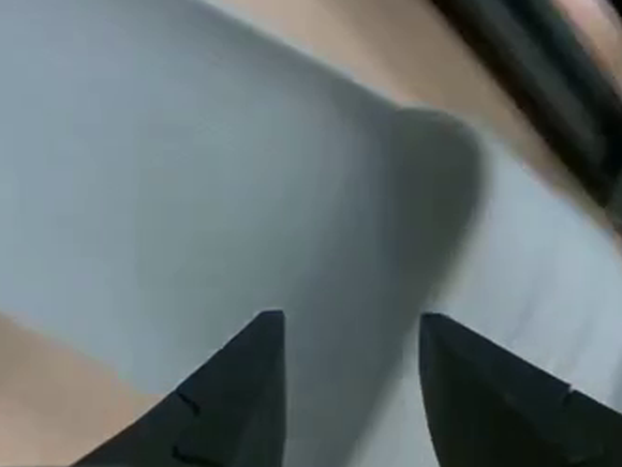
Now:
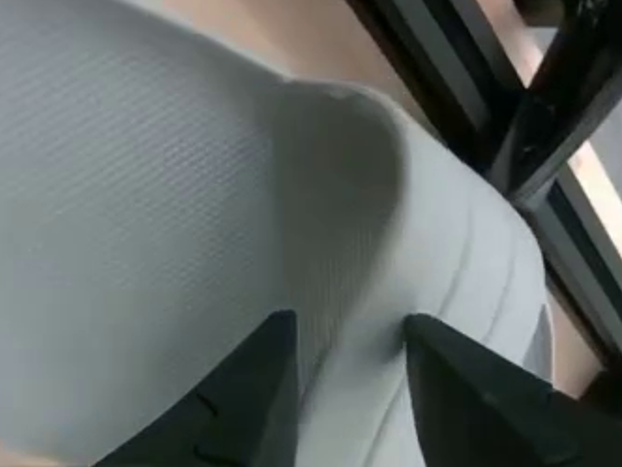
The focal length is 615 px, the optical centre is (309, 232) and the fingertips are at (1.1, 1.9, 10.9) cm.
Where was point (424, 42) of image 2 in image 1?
[540, 80]
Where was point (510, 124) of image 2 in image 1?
out of view
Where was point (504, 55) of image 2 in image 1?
[619, 87]
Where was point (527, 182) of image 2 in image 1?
out of view
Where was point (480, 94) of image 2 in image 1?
[595, 123]
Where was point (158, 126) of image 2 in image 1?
[285, 147]
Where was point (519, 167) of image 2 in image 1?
out of view
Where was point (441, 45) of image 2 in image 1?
[557, 82]
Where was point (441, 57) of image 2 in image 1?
[553, 89]
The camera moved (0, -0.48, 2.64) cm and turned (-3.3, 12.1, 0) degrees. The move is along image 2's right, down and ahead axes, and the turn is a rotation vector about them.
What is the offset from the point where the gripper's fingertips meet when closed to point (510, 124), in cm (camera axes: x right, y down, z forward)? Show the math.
Same point in image 1: out of view, so can't triangulate
Depth ≈ 16.5 cm
Right of the camera = (x - centre x) · depth / focal length = (510 - 309) · 16.5 / 615 = 5.4 cm
Down from the camera = (y - centre y) · depth / focal length = (124 - 232) · 16.5 / 615 = -2.9 cm
From the fingertips = (right, down, depth) - fingertips = (5.4, -2.9, 16.5) - (1.1, 1.9, 10.9) = (4.3, -4.8, 5.6) cm
Between the fingers? no
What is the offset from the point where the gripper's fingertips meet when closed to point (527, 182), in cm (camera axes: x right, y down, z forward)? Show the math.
Same point in image 1: out of view, so can't triangulate
Depth ≈ 16.4 cm
Right of the camera = (x - centre x) · depth / focal length = (527 - 309) · 16.4 / 615 = 5.8 cm
Down from the camera = (y - centre y) · depth / focal length = (182 - 232) · 16.4 / 615 = -1.3 cm
From the fingertips = (right, down, depth) - fingertips = (5.8, -1.3, 16.4) - (1.1, 1.9, 10.9) = (4.7, -3.2, 5.5) cm
Between the fingers? no
